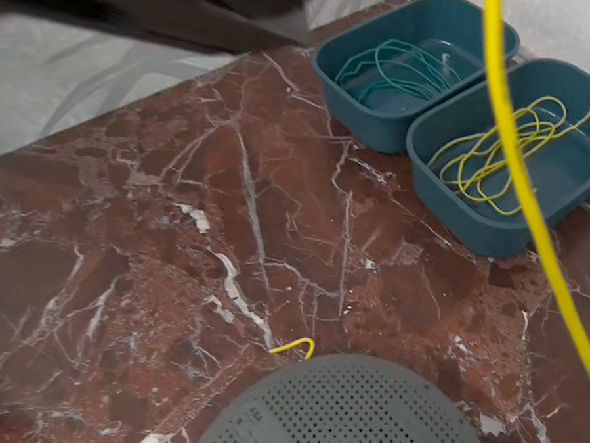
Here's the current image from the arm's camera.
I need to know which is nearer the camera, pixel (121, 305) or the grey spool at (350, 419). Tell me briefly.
The grey spool at (350, 419) is the nearer one.
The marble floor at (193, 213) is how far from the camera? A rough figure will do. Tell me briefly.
About 504mm.
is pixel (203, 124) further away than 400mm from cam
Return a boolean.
true
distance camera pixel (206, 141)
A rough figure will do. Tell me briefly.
Pixel (206, 141) sits about 569mm away.
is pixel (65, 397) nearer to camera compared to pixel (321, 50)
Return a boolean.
true
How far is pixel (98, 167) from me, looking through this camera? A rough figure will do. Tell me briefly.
It's roughly 567mm from the lens.
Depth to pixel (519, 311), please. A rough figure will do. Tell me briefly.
Looks like 372mm.
